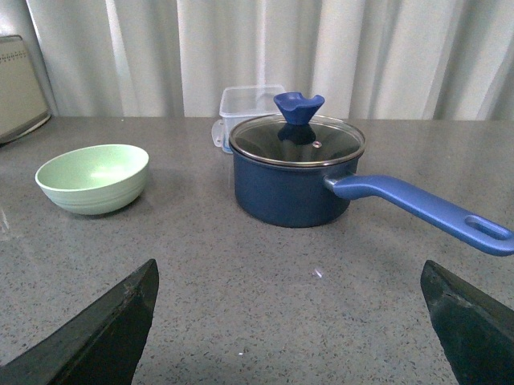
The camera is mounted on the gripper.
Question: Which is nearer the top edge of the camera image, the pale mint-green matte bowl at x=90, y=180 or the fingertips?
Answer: the pale mint-green matte bowl at x=90, y=180

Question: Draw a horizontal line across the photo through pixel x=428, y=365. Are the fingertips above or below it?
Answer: above

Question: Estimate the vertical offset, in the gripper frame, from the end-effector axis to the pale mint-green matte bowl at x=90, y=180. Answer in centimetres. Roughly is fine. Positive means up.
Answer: -14

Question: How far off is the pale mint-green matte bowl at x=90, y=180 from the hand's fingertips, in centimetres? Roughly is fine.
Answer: 44

